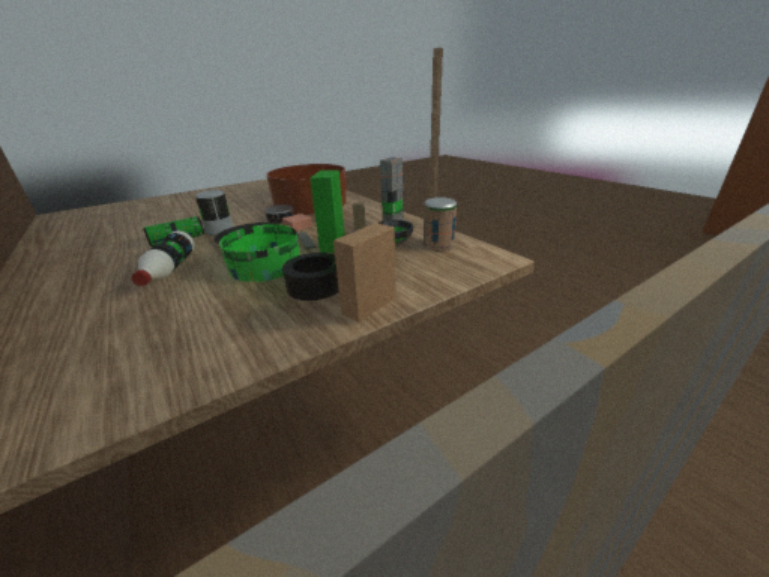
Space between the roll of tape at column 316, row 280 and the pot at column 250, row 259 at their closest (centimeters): 2.8
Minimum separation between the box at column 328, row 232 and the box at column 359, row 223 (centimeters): 5.8
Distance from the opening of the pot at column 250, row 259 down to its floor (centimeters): 6.1
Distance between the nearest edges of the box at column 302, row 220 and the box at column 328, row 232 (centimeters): 12.9
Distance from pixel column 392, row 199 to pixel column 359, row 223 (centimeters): 11.0
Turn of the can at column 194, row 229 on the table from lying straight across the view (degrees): 37
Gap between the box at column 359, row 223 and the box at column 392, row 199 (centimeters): 4.6
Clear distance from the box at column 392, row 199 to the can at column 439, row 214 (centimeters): 11.3
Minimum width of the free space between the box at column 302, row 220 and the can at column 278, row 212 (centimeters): 2.7
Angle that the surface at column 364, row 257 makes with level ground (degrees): 90
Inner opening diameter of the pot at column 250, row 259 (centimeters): 15.8
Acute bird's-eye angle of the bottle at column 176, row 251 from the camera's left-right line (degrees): 86
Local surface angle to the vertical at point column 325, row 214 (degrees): 1
